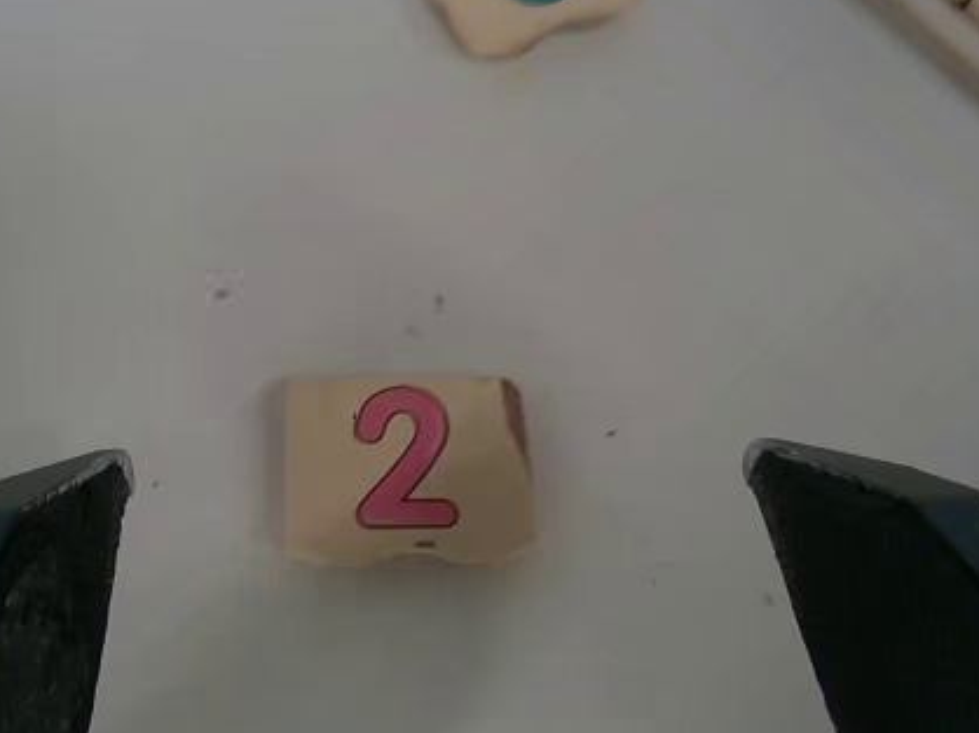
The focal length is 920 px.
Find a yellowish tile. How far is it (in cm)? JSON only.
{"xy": [399, 464], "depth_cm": 12.3}
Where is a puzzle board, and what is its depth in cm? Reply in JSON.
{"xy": [956, 40], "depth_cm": 17.1}
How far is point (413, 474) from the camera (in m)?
0.122
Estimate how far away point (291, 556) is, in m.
0.119
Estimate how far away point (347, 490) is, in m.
0.121
